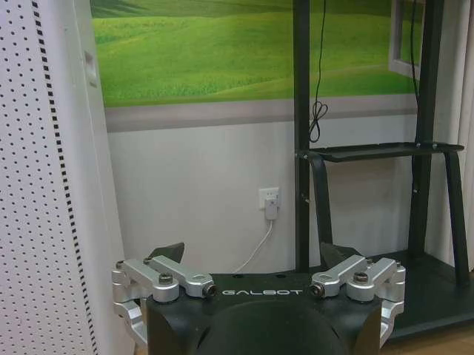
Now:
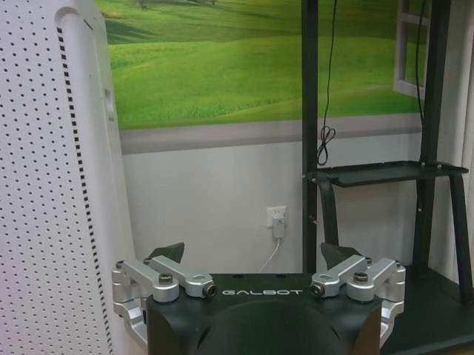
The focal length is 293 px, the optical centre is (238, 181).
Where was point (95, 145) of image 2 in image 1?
[72, 103]
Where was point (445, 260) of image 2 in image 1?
[441, 244]
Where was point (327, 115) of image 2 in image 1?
[319, 94]
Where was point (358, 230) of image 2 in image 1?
[353, 213]
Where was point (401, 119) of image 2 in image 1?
[396, 99]
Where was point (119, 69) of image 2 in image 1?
[106, 44]
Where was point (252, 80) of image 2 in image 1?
[243, 57]
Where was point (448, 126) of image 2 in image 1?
[444, 106]
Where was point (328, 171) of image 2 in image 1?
[321, 150]
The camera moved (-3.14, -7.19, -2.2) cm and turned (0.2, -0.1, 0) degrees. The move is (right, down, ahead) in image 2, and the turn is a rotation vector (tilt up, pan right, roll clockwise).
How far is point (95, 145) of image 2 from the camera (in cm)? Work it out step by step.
Same point in image 1: (72, 103)
Lens distortion: small
With the camera's turn undone = (72, 103) rotated by (-0.2, 0.1, 0) degrees = (73, 104)
Shift in y = 104 - 145 = -41 px
Pixels from centre = 104 - 181 = -77 px
Depth = (focal length * move down - pixels from centre * move ahead) / shift = (293 * (-7.19) - (-77) * (-2.2)) / (-41) = (-2106.67 - 169.4) / (-41) = -2276.07 / (-41) = 55.5 cm
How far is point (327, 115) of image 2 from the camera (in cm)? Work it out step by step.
Same point in image 1: (319, 94)
Lens distortion: small
With the camera's turn undone = (319, 94) rotated by (-0.2, 0.1, 0) degrees = (319, 95)
Shift in y = 95 - 115 = -20 px
Pixels from centre = 95 - 181 = -86 px
Depth = (focal length * move down - pixels from centre * move ahead) / shift = (293 * (-7.19) - (-86) * (-2.2)) / (-20) = (-2106.67 - 189.2) / (-20) = -2295.87 / (-20) = 114.8 cm
